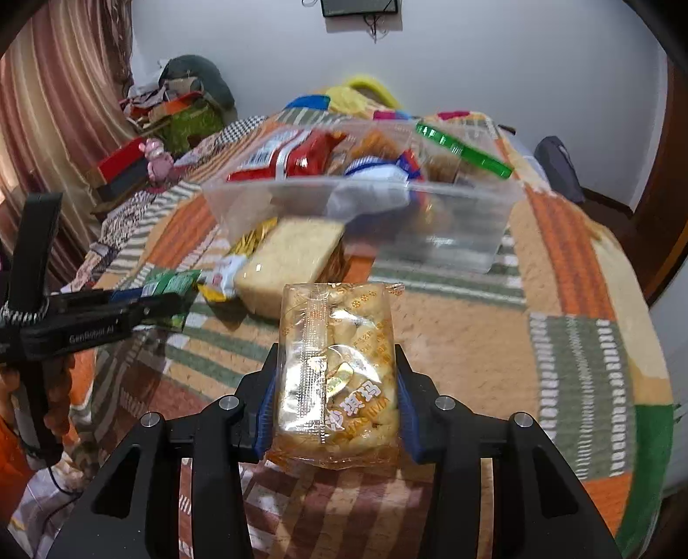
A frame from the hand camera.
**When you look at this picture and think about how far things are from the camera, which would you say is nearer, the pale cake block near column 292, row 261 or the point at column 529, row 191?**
The pale cake block near column 292, row 261

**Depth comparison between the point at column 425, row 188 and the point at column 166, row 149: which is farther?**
The point at column 166, row 149

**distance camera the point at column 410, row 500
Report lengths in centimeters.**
About 9.3 cm

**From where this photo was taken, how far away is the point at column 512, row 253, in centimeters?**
About 20.3 cm

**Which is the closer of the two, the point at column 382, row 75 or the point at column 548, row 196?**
The point at column 548, row 196

